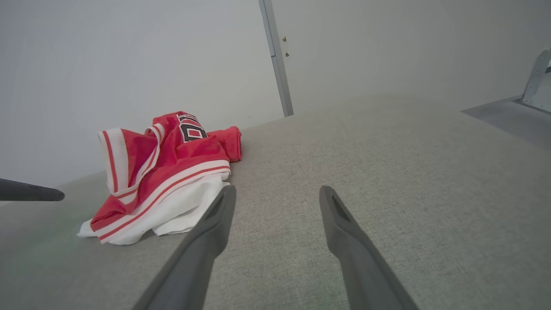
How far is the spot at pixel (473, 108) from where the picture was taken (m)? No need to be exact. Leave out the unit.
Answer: 0.82
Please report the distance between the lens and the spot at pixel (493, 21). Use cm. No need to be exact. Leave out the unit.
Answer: 66
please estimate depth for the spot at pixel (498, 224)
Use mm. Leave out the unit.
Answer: 166
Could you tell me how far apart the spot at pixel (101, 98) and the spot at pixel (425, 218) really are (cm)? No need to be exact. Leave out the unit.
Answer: 69
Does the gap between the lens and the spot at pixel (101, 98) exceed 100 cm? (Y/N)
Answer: N
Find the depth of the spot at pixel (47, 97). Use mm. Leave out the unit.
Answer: 492
